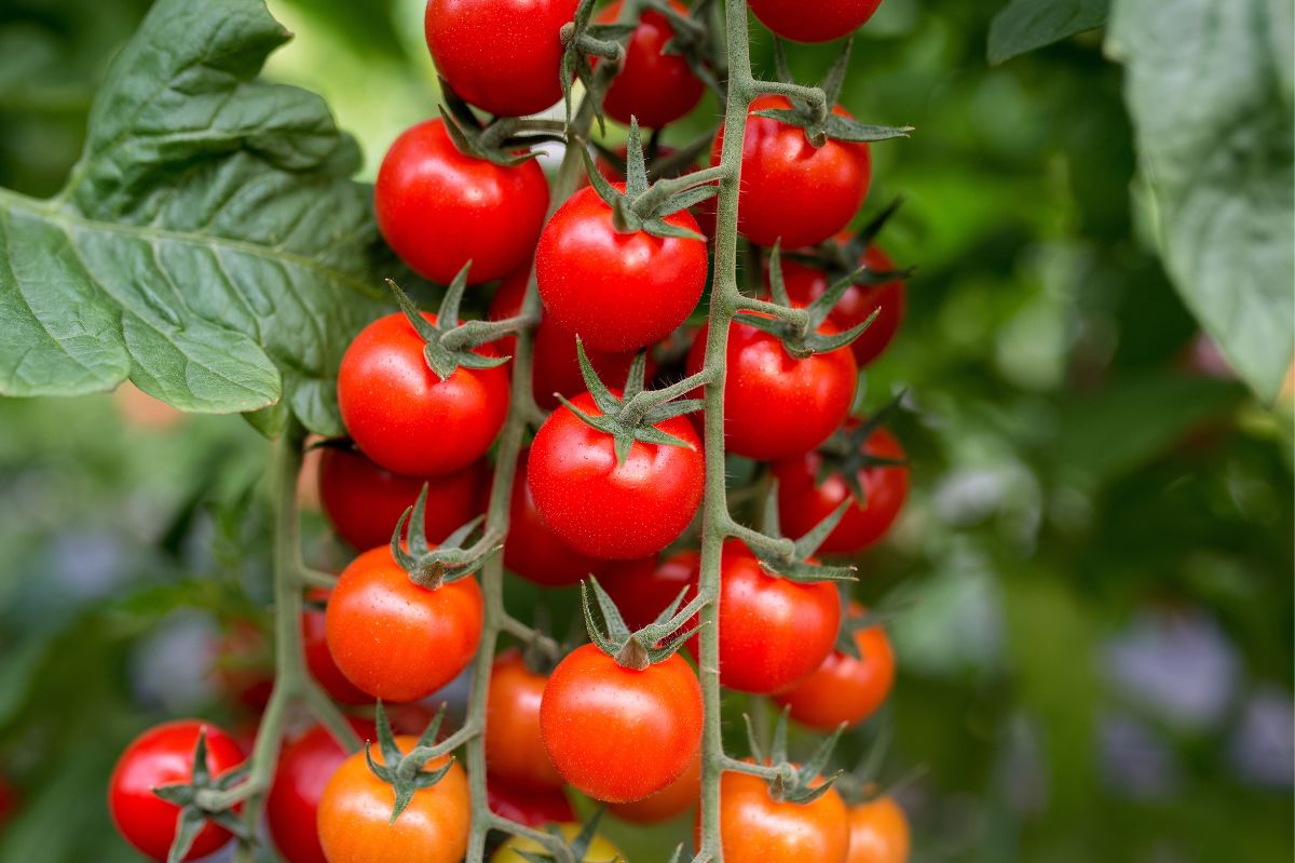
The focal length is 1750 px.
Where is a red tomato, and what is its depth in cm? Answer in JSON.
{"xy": [611, 487], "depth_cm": 28.5}
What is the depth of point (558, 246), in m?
0.285
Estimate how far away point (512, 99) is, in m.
0.310
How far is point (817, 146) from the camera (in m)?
0.299
